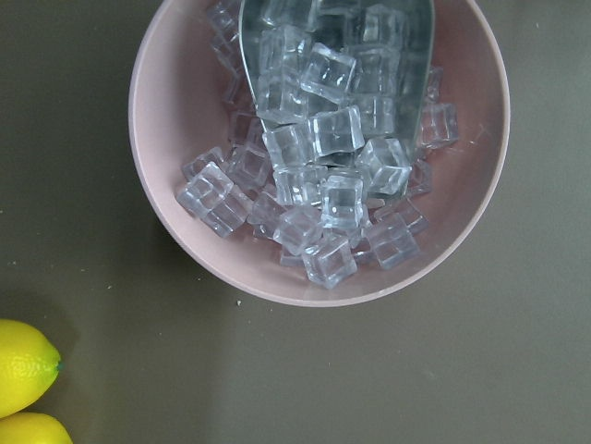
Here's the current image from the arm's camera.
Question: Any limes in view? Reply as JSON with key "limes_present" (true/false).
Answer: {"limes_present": false}

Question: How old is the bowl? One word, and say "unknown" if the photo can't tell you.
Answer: Unknown

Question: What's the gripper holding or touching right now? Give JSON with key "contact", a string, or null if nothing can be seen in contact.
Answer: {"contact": null}

Question: What is the distance between the camera and the pink bowl @ <462, 231>, in centimetres? Leave out the unit.
Answer: 23.1

